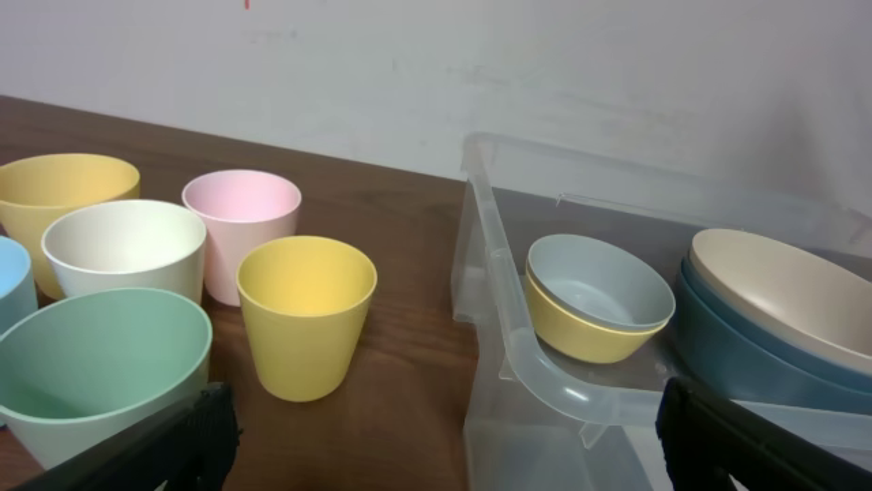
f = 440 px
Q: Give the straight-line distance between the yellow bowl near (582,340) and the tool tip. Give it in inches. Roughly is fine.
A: Approximately 10 in.
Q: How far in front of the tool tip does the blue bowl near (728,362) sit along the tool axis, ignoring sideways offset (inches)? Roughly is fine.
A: About 7 in along the axis.
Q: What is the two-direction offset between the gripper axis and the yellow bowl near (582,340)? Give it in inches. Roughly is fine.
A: Move the gripper 4 in right and 5 in down.
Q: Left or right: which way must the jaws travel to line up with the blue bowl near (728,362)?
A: right
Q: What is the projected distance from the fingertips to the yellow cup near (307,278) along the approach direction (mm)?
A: 182 mm along the approach axis.
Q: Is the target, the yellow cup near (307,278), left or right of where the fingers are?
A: Pretty sure it's left.
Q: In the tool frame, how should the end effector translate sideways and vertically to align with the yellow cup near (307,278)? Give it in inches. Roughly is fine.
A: The sideways and vertical offset from the gripper's axis to the yellow cup near (307,278) is 3 in left and 3 in down.
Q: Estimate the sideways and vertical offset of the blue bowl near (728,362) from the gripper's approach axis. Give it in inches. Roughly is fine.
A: The alignment correction needed for the blue bowl near (728,362) in the gripper's own frame is 8 in right and 6 in down.
